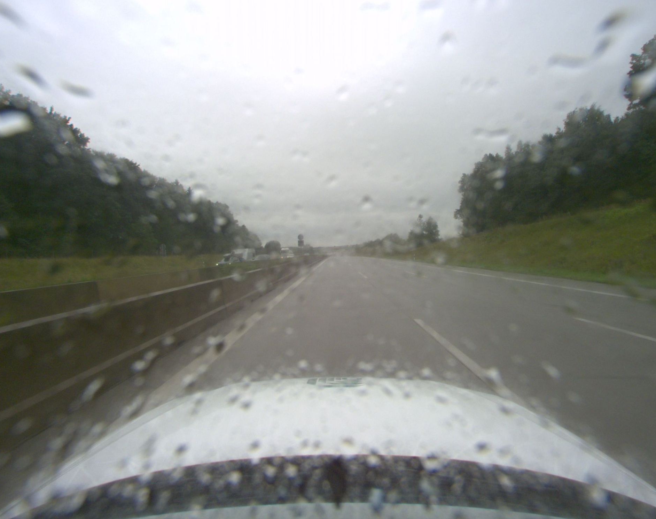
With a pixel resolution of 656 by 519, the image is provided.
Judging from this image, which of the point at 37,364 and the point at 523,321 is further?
the point at 523,321

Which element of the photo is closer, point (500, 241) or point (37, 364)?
point (37, 364)

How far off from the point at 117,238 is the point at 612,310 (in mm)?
80004

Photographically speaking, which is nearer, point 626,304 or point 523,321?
point 523,321

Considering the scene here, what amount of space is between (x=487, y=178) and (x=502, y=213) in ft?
53.4

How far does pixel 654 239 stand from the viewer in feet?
64.6

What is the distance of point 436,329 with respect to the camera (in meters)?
6.54

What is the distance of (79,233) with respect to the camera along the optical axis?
54.2 m

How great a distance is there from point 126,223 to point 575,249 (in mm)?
75196

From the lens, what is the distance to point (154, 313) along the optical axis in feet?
16.7

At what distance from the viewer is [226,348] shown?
557 cm

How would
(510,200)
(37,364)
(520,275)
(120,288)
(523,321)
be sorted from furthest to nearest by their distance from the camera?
(510,200)
(520,275)
(120,288)
(523,321)
(37,364)

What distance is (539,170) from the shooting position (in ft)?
165

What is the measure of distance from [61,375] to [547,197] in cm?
5655

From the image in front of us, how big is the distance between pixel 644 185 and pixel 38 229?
7473 centimetres

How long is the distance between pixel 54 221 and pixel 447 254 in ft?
190

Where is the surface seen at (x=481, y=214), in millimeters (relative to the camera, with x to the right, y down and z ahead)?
(30589, -8988, 66919)

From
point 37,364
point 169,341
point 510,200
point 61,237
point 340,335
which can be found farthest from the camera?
point 510,200

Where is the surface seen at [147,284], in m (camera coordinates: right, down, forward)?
(-5.39, 0.73, 10.15)

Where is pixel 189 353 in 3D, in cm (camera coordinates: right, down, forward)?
(-214, 142, 528)

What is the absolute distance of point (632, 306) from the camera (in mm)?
8841

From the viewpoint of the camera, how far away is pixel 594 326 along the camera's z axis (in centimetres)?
670

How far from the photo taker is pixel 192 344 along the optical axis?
19.0ft
